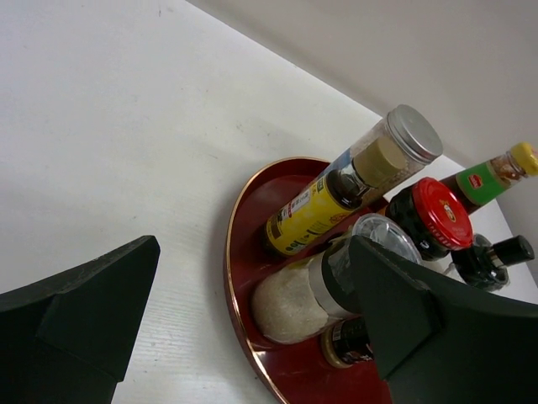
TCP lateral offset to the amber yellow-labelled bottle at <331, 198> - Right by 57 mm.
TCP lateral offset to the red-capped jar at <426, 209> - Right by 132 mm.
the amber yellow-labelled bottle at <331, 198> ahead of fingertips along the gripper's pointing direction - 81 mm.
